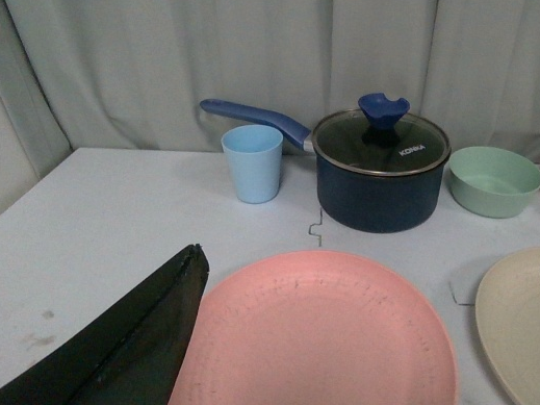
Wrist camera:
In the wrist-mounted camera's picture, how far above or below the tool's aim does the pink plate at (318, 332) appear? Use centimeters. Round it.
25cm down.

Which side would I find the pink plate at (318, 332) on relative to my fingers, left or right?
Left.

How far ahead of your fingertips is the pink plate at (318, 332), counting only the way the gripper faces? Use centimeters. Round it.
Roughly 17cm.

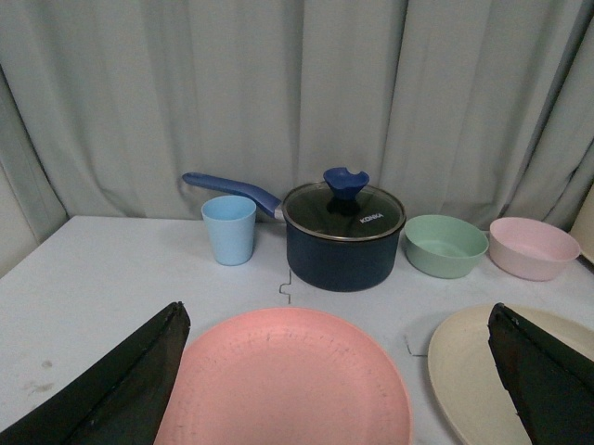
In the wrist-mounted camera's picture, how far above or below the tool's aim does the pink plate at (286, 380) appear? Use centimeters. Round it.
25cm down.

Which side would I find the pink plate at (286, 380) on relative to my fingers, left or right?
Left.

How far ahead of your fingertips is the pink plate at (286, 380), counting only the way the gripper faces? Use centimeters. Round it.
Roughly 17cm.

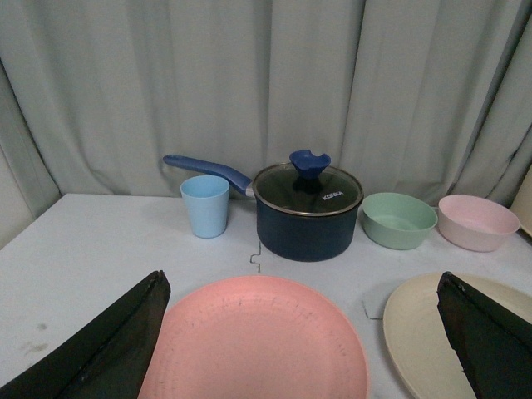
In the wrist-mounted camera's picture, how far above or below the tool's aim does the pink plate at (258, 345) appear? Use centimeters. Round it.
25cm down.

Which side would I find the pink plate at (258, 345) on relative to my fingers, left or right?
Left.

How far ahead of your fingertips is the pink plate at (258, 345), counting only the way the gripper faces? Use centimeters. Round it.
Roughly 17cm.

